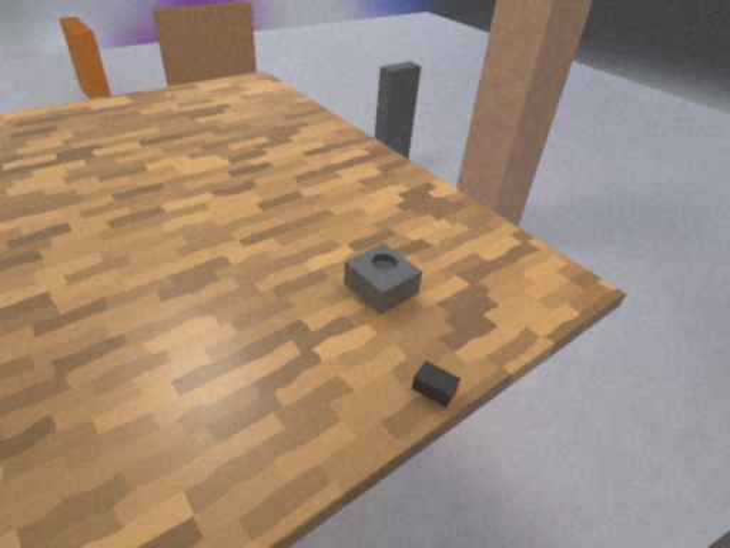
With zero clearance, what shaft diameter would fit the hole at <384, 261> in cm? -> 3.8 centimeters.
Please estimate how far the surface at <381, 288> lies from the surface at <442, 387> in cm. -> 15.9 centimeters.
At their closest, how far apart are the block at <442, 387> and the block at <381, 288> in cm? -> 10.8 centimeters.
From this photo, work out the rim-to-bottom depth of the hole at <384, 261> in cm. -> 1.3 centimeters.
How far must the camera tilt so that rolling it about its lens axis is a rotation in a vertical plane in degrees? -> 40 degrees.
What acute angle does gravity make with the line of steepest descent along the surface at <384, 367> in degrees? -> 90 degrees.
